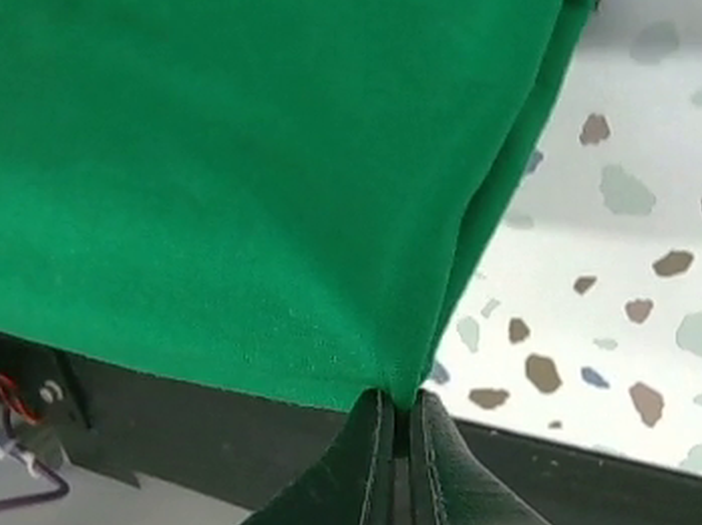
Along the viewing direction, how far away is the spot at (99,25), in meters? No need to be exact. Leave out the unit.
0.25

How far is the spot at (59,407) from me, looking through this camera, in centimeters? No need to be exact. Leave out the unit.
51

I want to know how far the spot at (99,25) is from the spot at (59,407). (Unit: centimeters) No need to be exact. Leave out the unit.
32

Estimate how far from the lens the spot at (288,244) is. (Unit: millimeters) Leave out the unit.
177

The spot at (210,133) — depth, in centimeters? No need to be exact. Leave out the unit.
21

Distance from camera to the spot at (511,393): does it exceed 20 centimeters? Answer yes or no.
yes

